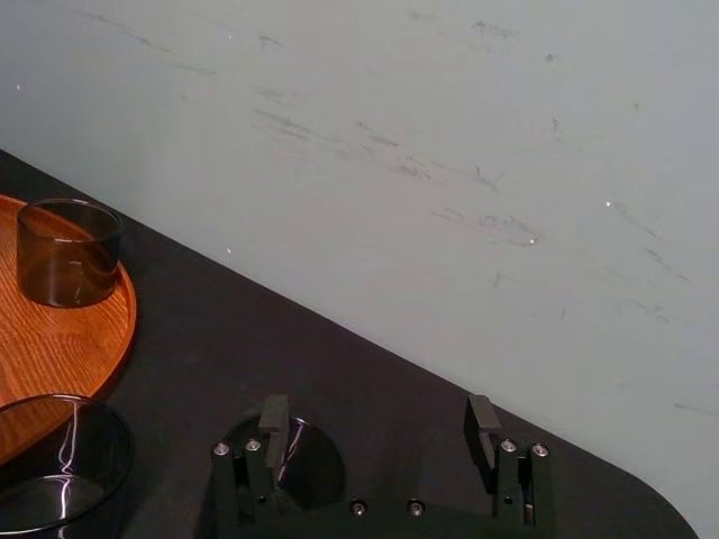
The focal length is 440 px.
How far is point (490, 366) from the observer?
42.6cm

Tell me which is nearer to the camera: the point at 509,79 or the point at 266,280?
the point at 509,79

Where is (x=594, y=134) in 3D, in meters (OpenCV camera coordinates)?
(0.180, -0.111, 0.341)

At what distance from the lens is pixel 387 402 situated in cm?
36.8

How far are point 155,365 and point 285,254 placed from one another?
176mm

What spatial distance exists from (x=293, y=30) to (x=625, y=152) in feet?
0.949

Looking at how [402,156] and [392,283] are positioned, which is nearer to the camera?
[402,156]

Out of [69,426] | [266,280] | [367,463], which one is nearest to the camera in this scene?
[69,426]

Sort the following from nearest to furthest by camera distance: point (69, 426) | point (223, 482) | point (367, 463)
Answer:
1. point (223, 482)
2. point (69, 426)
3. point (367, 463)

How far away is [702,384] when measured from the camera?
379 mm

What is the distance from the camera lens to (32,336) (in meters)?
0.293

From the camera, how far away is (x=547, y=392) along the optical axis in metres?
0.418

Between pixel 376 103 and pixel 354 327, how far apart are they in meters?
0.215

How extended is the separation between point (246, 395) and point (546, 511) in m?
0.234

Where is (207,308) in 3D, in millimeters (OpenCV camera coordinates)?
(-137, 28, 391)

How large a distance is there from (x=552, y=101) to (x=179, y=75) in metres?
0.338

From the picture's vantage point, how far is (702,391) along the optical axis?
1.248 ft

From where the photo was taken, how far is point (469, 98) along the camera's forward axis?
1.173 ft

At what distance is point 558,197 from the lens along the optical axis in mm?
362

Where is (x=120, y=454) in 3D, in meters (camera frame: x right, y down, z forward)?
(-0.114, 0.084, 0.207)

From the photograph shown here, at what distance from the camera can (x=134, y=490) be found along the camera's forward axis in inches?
9.30

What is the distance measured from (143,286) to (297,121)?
201 millimetres
